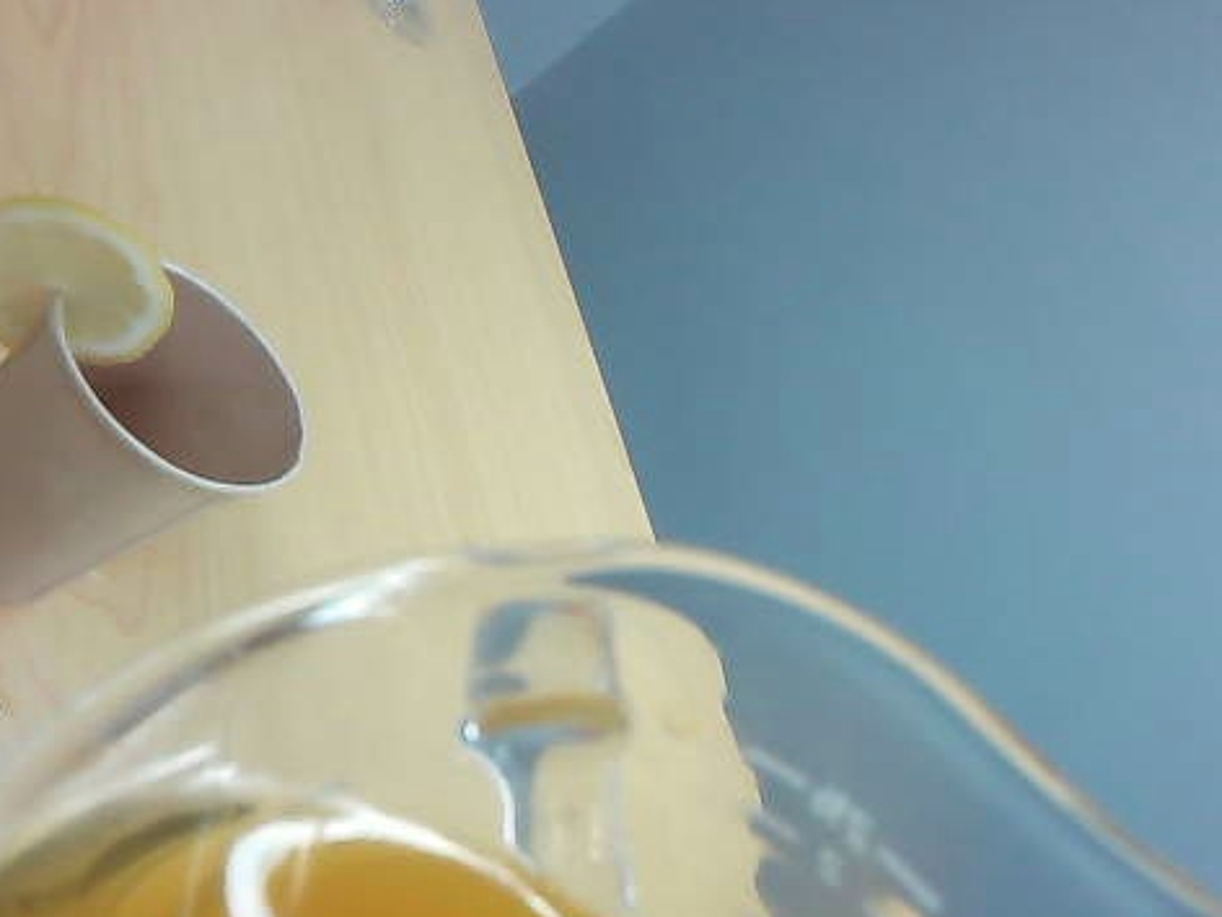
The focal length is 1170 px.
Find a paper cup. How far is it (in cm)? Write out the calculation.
Pixel: (66, 462)
Edges: (41, 333), (136, 540)
Apparent size = √((136 − 41)² + (540 − 333)²) = 228 px
Real size ≈ 5.9 cm
Distance from the camera = focal length × real size ÷ apparent size = 1170 × 5.9 ÷ 228 = 30.3 cm
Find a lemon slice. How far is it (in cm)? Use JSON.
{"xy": [27, 249], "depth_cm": 27.7}
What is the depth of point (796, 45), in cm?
210.3
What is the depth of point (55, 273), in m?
0.282
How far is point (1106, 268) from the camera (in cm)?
163.1
